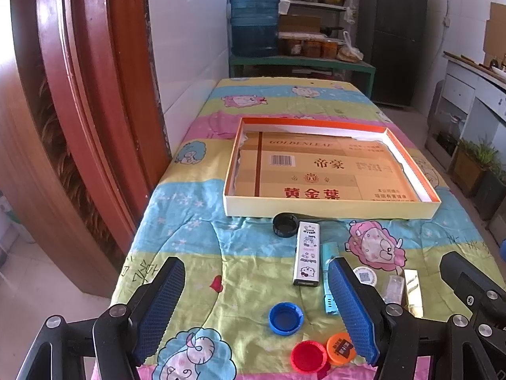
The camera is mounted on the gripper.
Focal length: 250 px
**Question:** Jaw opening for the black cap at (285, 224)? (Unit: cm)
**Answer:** 3 cm.

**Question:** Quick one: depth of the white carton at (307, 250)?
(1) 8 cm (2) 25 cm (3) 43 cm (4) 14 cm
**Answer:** 2

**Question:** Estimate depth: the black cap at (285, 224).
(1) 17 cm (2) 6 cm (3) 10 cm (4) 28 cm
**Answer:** 4

